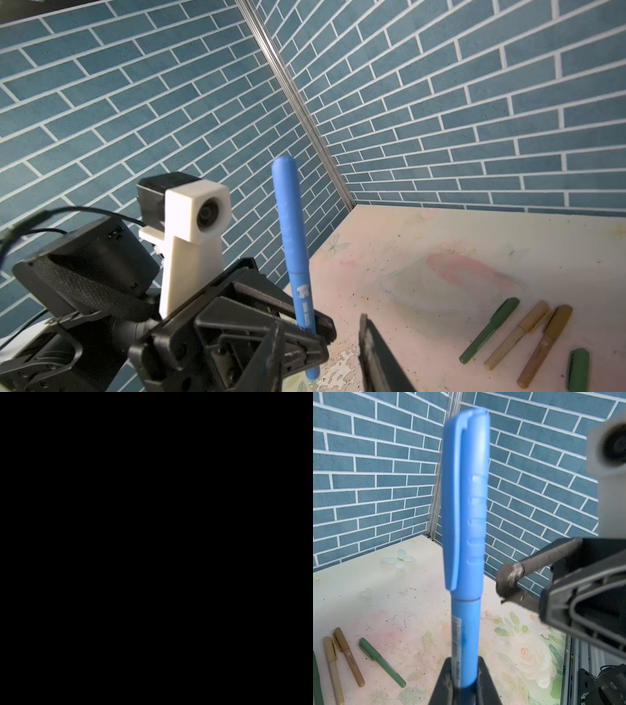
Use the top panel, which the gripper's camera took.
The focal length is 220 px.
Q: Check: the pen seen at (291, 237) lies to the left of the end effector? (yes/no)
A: Yes
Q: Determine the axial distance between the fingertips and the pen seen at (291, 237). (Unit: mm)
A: 27 mm
